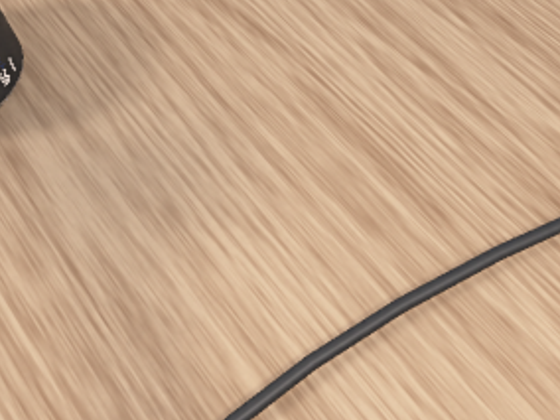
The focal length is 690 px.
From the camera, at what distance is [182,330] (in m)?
0.269

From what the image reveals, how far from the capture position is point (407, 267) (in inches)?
10.65

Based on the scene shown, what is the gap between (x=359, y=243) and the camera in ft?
0.919

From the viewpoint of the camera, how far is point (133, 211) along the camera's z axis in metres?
0.305

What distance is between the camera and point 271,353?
257mm
